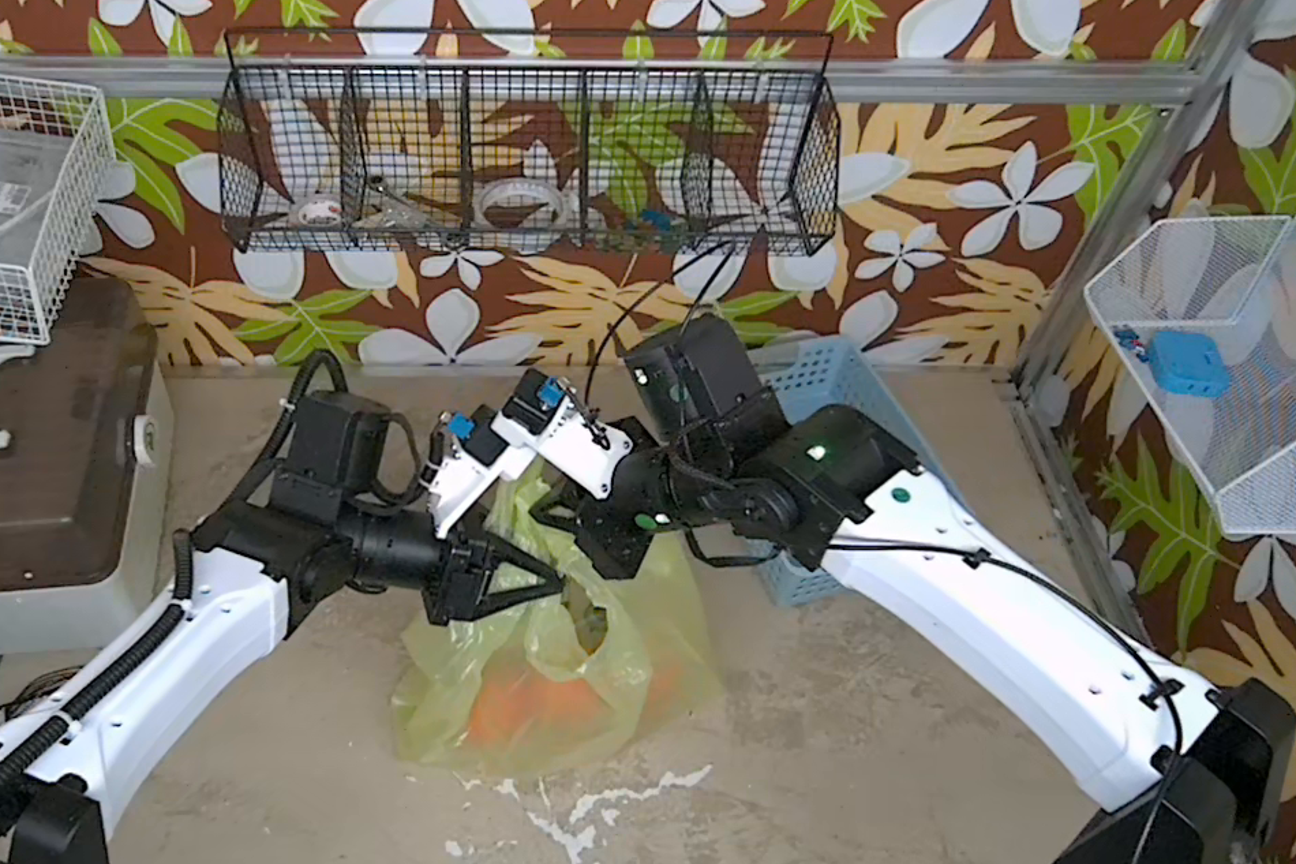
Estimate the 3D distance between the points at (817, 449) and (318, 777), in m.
0.58
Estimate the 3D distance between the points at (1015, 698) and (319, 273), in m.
0.88
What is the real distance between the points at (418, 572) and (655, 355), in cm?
23.4
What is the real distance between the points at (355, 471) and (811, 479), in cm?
29.8
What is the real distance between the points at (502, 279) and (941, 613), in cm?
75.7
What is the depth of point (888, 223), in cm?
109.7
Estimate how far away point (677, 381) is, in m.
0.59
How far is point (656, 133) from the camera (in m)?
0.98
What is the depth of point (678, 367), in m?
0.58
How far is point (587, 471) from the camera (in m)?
0.66
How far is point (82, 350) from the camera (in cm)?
96.1
